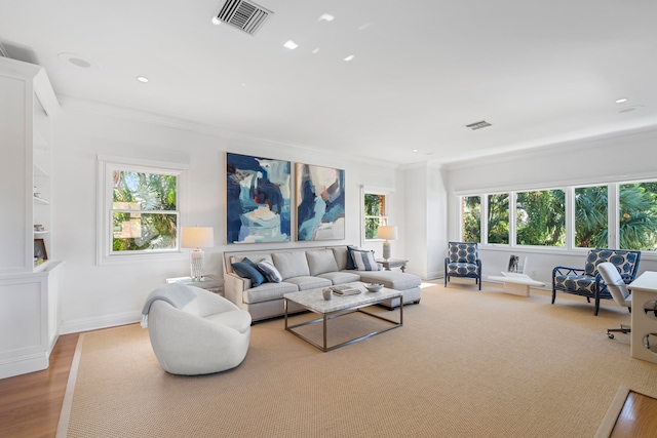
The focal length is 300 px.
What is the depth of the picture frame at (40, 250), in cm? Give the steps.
Opposite edges: (42, 238), (43, 259)
Real size ≈ 24.1 cm
Size in the image = √((43 − 42)² + (259 − 238)²) = 21 px
Depth = focal length × real size ÷ size in the image = 300 × 24.1 ÷ 21 = 344.3 cm
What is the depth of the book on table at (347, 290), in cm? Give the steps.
Opposite edges: (331, 290), (360, 290)
Real size ≈ 36.3 cm
Size in the image = 360 − 331 = 29 px
Depth = focal length × real size ÷ size in the image = 300 × 36.3 ÷ 29 = 375.5 cm
